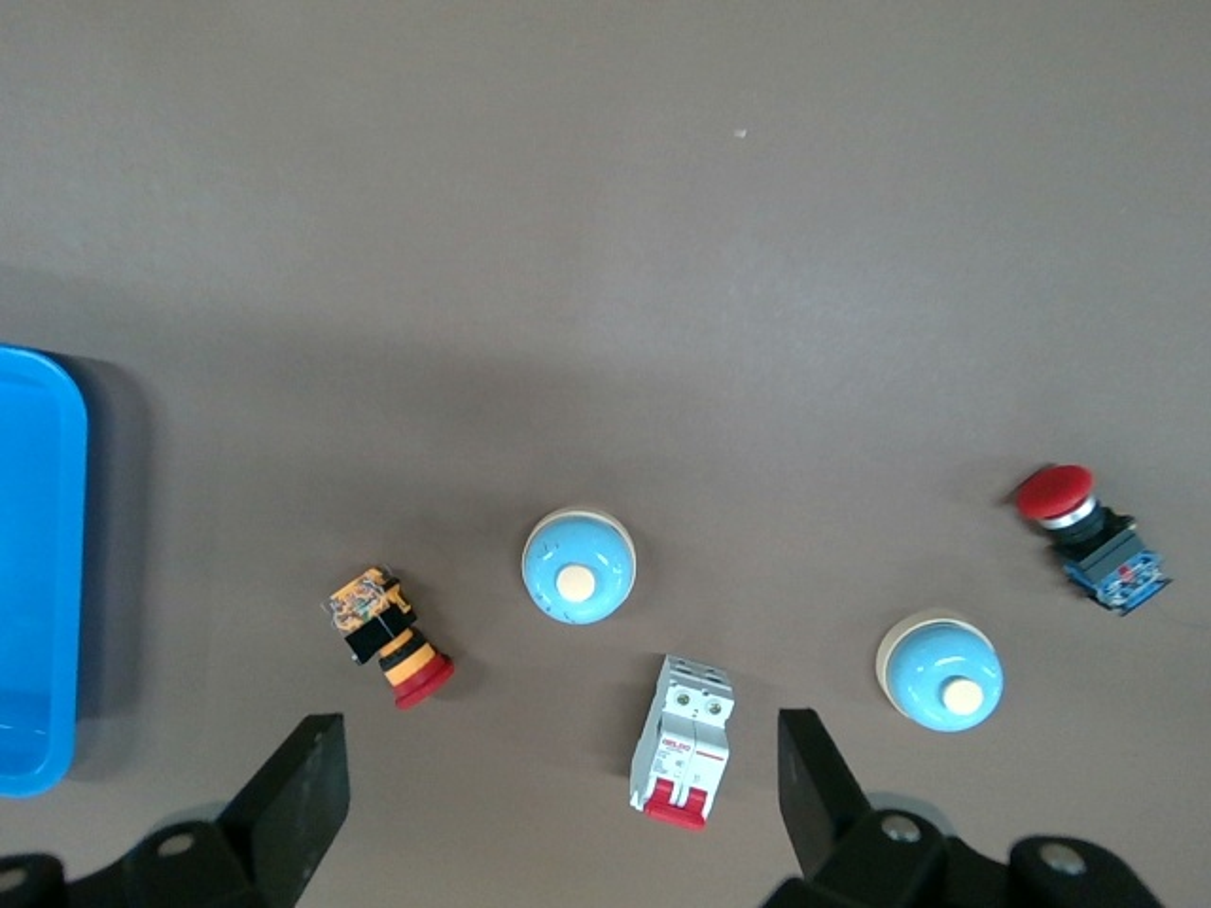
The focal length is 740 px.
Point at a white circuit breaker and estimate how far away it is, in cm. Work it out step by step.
Pixel: (678, 761)
Opposite edges: (660, 820), (709, 667)
Size in the image = √((709 - 660)² + (820 - 667)²) = 161 px
Actual size ≈ 8.4 cm
Distance from the camera = focal length × actual size / size in the image = 740 × 8.4 / 161 = 38.6 cm
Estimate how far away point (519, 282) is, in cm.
39.8
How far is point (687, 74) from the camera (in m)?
0.378
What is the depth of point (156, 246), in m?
0.404
